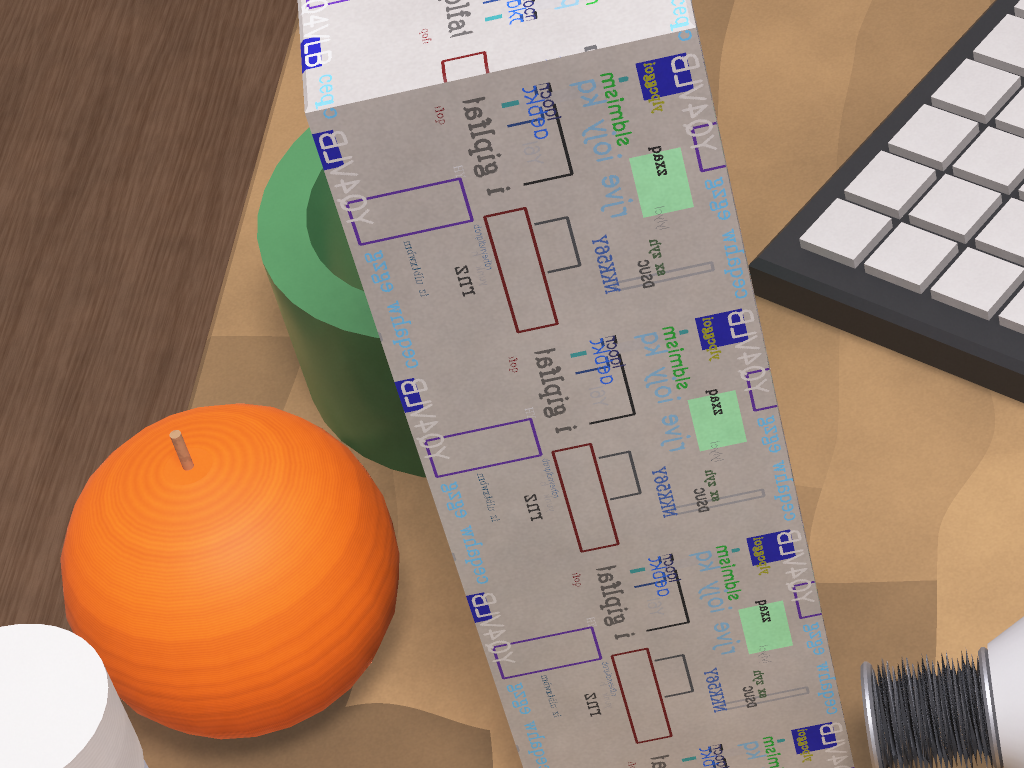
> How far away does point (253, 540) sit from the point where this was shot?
67.6 cm
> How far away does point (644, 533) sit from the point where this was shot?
61.9 cm
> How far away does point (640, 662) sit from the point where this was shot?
64.6 cm
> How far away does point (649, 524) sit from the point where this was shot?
61.7 cm
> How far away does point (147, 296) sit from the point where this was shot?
213.8 cm
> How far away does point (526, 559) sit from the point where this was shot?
62.1 cm
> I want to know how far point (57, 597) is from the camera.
196.2 cm
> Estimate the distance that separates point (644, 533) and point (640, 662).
3.8 cm
